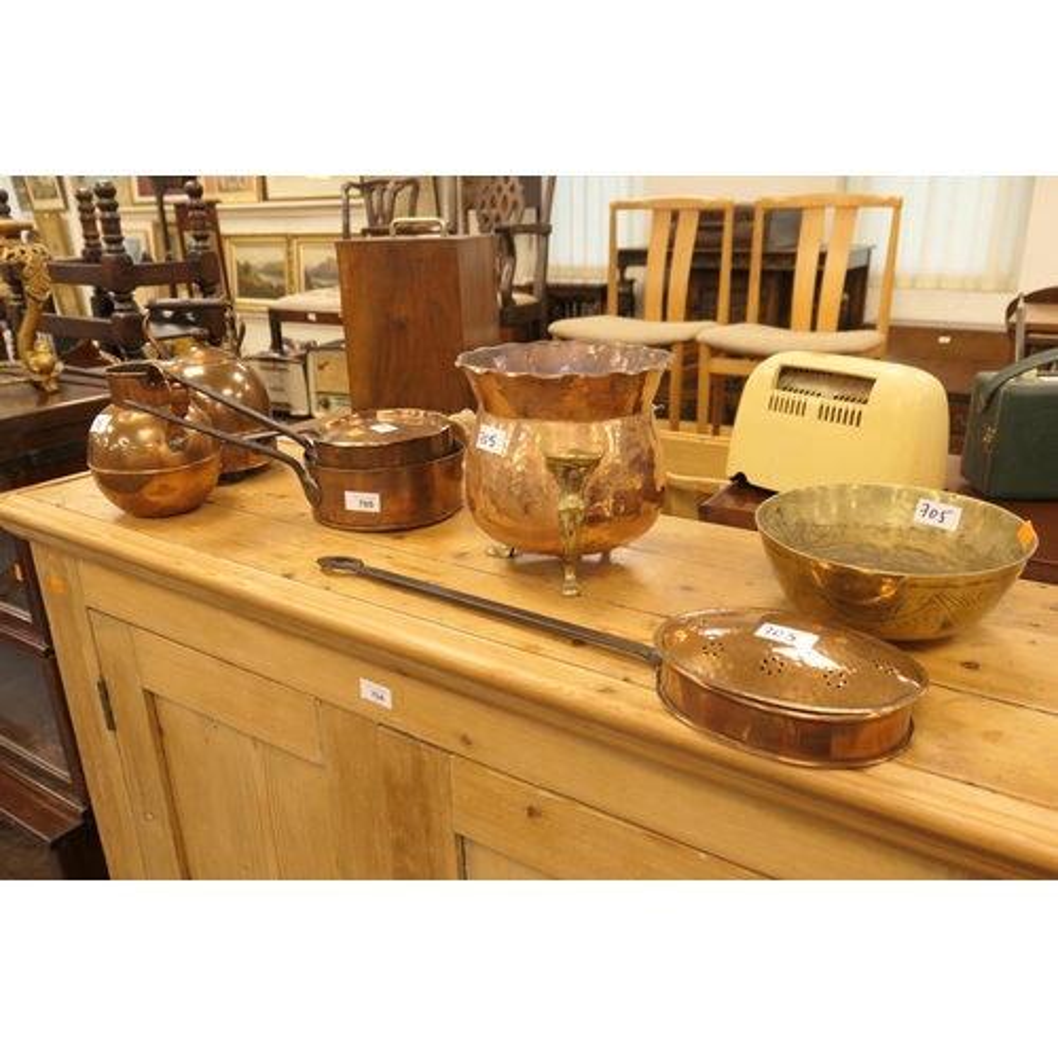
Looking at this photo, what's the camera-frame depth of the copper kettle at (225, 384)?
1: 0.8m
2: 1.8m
2

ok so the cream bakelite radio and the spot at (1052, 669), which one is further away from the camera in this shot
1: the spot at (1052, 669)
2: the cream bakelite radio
2

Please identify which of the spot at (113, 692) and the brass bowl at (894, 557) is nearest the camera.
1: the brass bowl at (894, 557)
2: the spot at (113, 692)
1

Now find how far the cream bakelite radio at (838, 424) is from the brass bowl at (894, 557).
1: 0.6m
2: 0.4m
2

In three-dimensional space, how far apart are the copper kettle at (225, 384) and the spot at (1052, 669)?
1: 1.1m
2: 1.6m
1

